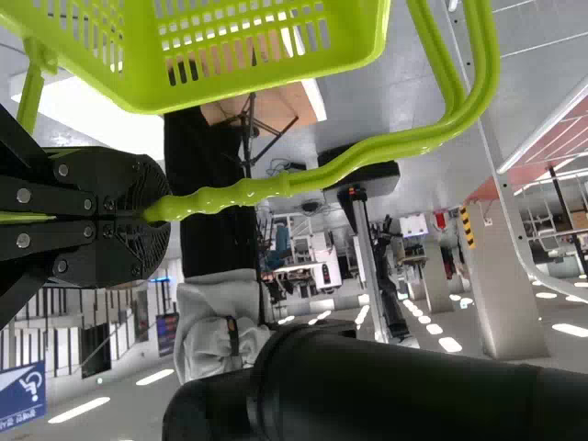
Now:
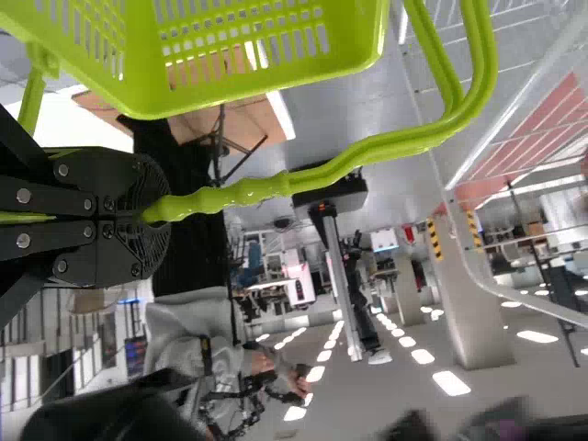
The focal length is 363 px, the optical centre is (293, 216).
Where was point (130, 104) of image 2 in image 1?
moved
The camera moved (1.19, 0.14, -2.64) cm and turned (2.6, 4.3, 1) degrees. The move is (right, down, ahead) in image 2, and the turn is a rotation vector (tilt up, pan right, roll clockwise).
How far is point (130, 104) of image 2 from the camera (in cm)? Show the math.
Same point in image 1: it moved, so can't triangulate
Depth by eye ≈ 36.0 cm
